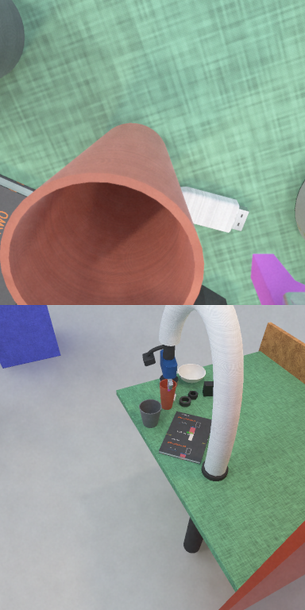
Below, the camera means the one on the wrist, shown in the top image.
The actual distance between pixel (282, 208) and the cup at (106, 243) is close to 12.8 cm.
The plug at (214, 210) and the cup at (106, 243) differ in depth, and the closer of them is the cup.
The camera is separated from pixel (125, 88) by 20.0 cm.
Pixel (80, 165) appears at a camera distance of 10.7 cm.
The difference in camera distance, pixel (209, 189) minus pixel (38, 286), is 9.9 cm.
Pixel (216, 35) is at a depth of 18.9 cm.
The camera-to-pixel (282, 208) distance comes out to 22.3 cm.
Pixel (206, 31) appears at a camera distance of 18.8 cm.
